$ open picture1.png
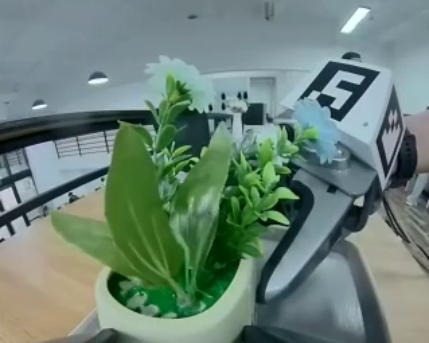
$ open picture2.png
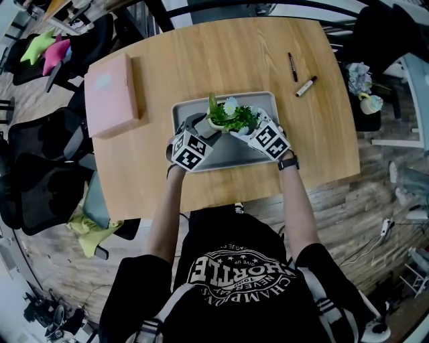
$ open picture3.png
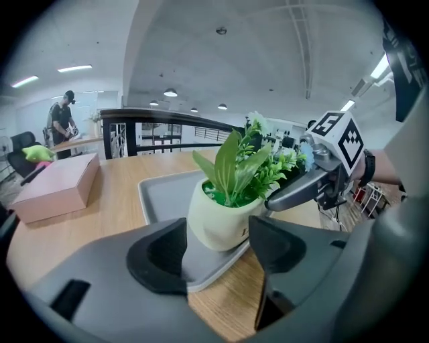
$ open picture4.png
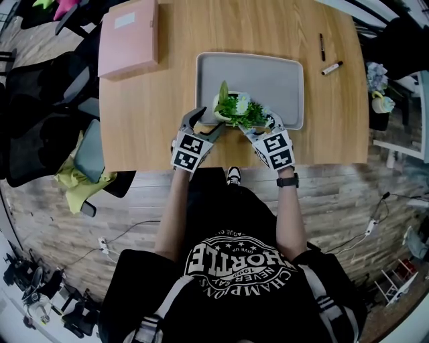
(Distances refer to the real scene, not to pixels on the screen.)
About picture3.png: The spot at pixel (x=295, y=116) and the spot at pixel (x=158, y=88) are 7.493 m apart.
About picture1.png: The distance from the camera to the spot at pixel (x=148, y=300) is 0.077 m.
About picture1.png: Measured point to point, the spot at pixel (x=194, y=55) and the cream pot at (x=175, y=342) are 6.140 m apart.
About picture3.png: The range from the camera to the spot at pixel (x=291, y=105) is 3.848 m.
